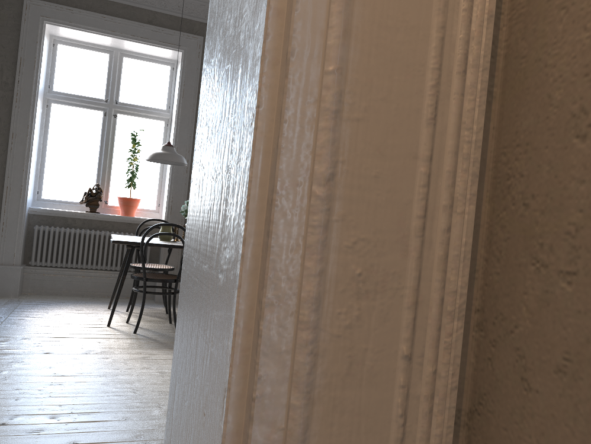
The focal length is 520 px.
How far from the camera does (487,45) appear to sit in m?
0.48

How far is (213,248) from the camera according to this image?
0.57 meters

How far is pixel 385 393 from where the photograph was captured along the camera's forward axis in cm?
46

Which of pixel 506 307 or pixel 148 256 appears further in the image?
pixel 148 256

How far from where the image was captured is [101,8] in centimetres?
556

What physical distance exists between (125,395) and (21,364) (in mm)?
832

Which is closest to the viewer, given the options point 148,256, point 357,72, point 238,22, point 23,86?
point 357,72

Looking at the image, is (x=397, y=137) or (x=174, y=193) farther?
(x=174, y=193)

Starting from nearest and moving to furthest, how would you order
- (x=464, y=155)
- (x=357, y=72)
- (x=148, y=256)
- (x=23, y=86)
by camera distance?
(x=357, y=72) → (x=464, y=155) → (x=23, y=86) → (x=148, y=256)

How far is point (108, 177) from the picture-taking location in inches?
237

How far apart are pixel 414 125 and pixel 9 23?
595 centimetres

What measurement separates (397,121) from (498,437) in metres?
0.31

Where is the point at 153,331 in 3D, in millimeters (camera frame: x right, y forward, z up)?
(-1189, 4442, -911)

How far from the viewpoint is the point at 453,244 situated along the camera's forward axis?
0.48 metres

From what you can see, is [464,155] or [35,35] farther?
[35,35]

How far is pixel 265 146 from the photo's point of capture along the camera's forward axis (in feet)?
1.47

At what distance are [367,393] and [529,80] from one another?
0.33 meters

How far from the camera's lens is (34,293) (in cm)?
562

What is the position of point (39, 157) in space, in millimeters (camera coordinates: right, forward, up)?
(-2743, 5756, 694)

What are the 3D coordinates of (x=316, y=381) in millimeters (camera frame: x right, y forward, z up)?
(18, 443, -134)

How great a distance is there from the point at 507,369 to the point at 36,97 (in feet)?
19.1

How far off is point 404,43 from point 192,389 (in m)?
0.44

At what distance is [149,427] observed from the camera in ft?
8.16
